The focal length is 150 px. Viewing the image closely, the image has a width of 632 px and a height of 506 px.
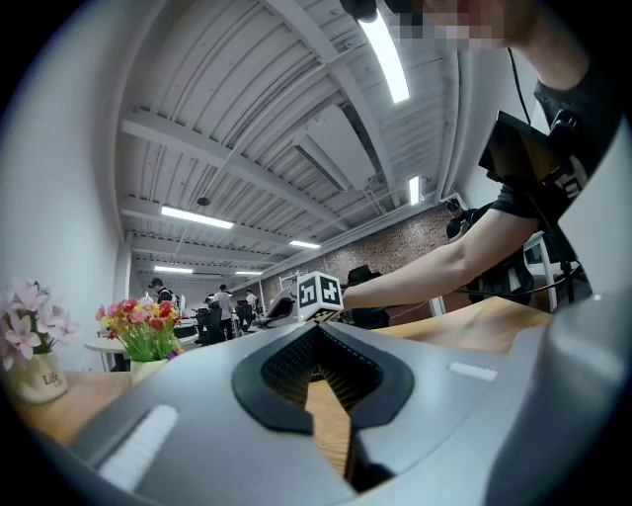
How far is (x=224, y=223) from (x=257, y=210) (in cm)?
91.7

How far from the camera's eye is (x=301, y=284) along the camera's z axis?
0.296 m

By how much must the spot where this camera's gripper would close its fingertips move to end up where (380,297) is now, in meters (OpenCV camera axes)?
(0.132, 0.047, 0.187)

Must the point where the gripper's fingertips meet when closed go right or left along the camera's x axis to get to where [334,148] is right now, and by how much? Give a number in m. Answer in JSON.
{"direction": "right", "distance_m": 0.258}

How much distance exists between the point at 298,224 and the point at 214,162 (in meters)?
2.696

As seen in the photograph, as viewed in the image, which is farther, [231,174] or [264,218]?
[264,218]

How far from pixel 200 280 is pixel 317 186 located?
16.505 ft

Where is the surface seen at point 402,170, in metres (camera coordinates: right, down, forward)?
(1.878, -1.745, 2.726)

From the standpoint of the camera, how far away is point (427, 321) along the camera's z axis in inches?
13.34

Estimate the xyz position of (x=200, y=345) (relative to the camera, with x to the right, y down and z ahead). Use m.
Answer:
(-2.303, 1.902, 2.260)

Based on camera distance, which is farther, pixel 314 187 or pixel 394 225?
pixel 394 225

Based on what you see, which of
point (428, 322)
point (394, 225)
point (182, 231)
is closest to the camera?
point (428, 322)

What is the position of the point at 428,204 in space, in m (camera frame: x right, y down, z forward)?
(3.345, -1.399, 3.708)

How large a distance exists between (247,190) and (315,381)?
3.033 metres

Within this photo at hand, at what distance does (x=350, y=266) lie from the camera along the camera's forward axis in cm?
451.3

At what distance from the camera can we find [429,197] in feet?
11.874

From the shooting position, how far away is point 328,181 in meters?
2.861

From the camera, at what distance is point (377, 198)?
3526 mm

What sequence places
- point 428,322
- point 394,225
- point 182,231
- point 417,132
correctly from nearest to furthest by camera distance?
point 428,322 → point 417,132 → point 182,231 → point 394,225

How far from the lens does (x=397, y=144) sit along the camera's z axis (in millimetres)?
2124

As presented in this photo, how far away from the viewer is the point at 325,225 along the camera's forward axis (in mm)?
4068

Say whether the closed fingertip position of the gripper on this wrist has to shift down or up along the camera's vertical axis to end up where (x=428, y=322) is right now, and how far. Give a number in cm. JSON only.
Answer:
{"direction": "down", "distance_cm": 14.5}

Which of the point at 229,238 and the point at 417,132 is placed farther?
the point at 229,238

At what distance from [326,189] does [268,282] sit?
11.822ft

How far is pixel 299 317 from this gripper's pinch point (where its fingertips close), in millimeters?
173

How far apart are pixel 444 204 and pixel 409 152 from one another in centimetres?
246.6

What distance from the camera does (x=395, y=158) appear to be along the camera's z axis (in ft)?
7.935
